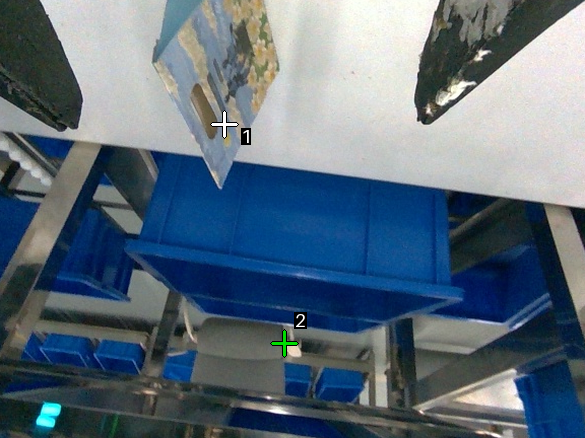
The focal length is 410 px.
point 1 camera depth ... 12.7 inches
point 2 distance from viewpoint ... 64.2 inches
